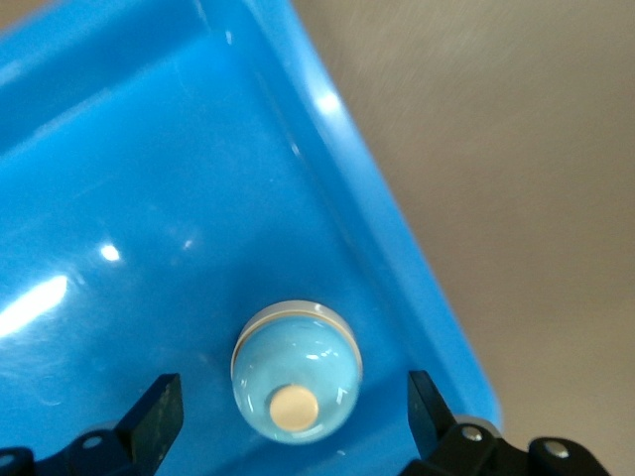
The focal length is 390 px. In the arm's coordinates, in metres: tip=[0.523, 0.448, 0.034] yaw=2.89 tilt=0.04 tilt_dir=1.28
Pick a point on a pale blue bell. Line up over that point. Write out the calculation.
Pale blue bell: pixel (296, 369)
Spot straight below the gripper: (294, 379)
Offset right in the picture ≈ 0.001 m
Offset up in the picture ≈ 0.008 m
Picture right, in the arm's axes = (cos(yaw), sin(yaw)) = (cos(2.89), sin(2.89)) = (-0.969, 0.249)
Picture up, in the arm's axes = (-sin(yaw), cos(yaw)) = (-0.249, -0.969)
Move = offset right × picture right + offset up × picture up = 0.001 × (-0.969, 0.249) + 0.008 × (-0.249, -0.969) = (-0.003, -0.008) m
New position = tip + move = (0.523, 0.448) + (-0.003, -0.008) = (0.520, 0.440) m
Distance to move = √((-0.003)² + (-0.008)²) = 0.009 m
Lined up before the move (within 0.02 m)? 0.009 < 0.02, so yes
